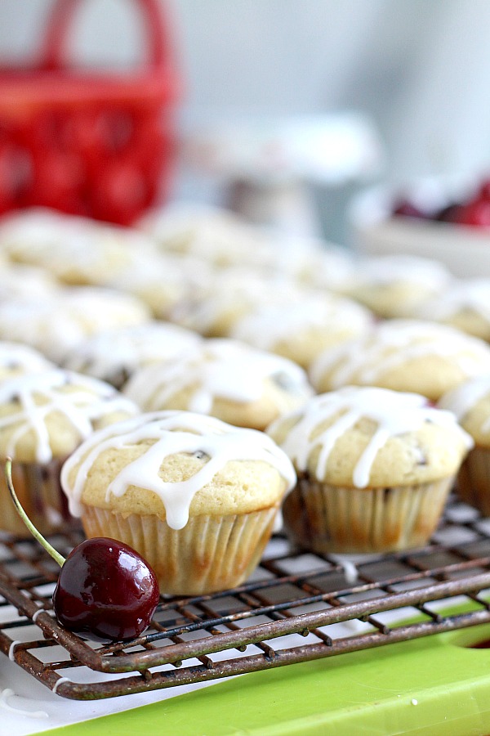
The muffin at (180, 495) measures 6.2 cm across.
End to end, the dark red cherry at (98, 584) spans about 5.5 cm.
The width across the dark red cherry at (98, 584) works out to 2.6 cm.
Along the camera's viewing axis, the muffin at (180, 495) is 42.2 cm out.
